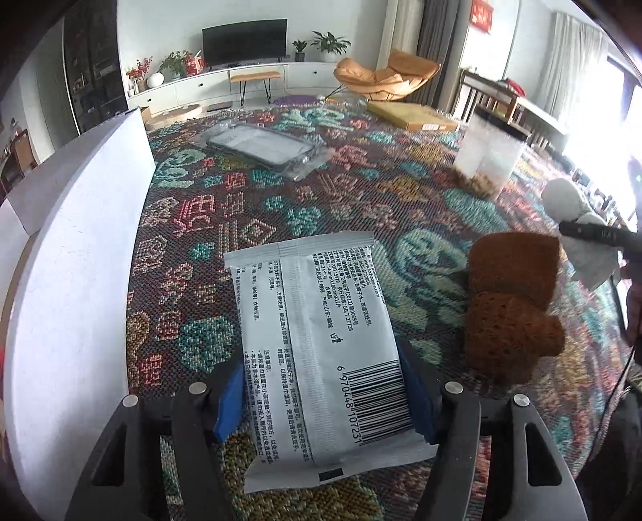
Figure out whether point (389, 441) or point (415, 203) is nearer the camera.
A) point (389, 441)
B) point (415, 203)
A
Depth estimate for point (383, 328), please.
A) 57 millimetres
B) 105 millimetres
B
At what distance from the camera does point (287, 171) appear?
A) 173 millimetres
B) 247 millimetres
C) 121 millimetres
B
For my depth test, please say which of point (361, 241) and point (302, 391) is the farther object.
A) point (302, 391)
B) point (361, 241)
B
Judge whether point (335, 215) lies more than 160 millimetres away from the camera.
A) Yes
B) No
A
